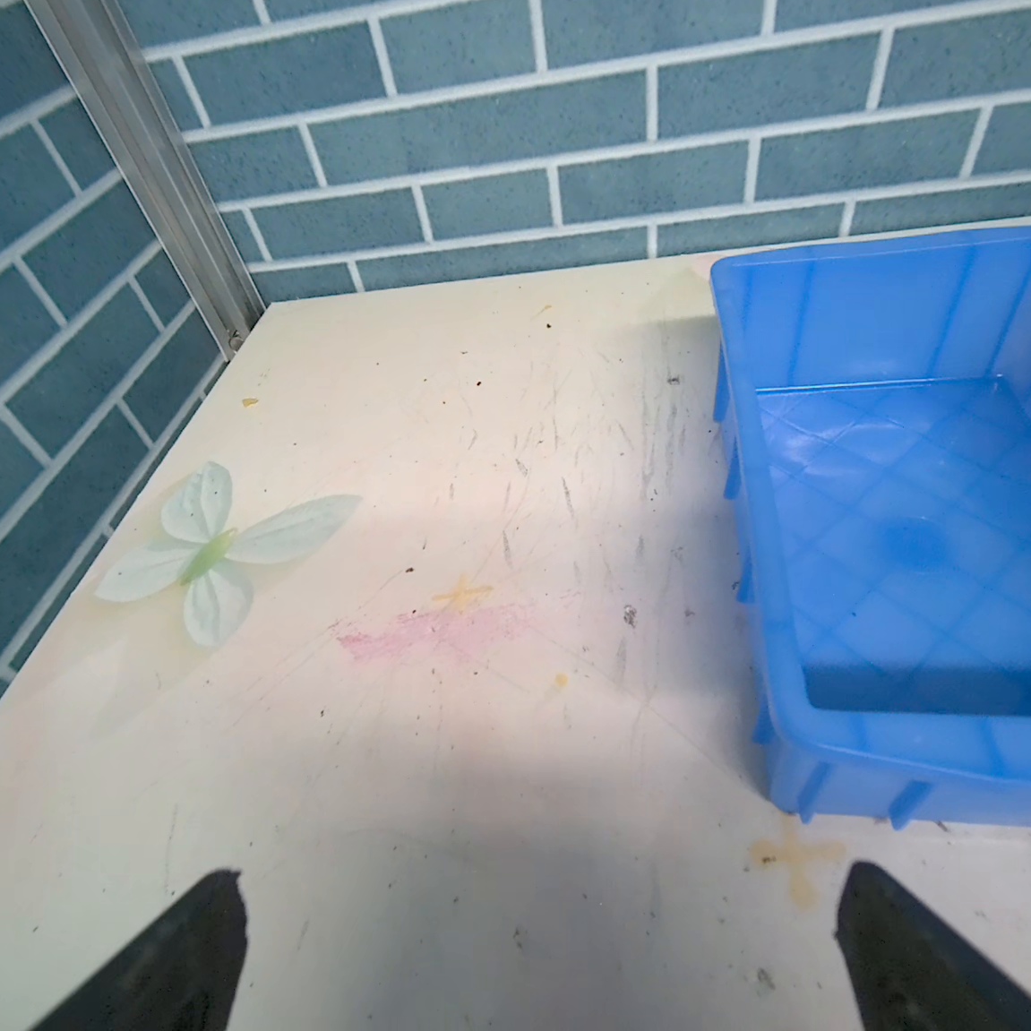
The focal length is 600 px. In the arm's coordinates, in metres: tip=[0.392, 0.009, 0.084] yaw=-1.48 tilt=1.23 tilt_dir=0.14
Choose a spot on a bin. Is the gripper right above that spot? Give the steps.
Bin: at (1004, 531)
Where the gripper would land: (592, 948)
Gap right in the image ~ 0.154 m
Gap up in the image ~ 0.112 m
Image right, in the arm's axes = (cos(yaw), sin(yaw)) = (cos(-1.48), sin(-1.48)) = (0.091, -0.996)
Image up, in the arm's axes = (-sin(yaw), cos(yaw)) = (0.996, 0.091)
Move = gap right * image right + gap up * image up = 0.154 * (0.091, -0.996) + 0.112 * (0.996, 0.091) = (0.126, -0.143) m
Goal = tip + move = (0.392, 0.009) + (0.126, -0.143) = (0.518, -0.134) m
Length of the move = sqrt(0.126**2 + (-0.143)**2) = 0.191 m
Lined up (within 0.02 m)? 0.191 >= 0.02, so no
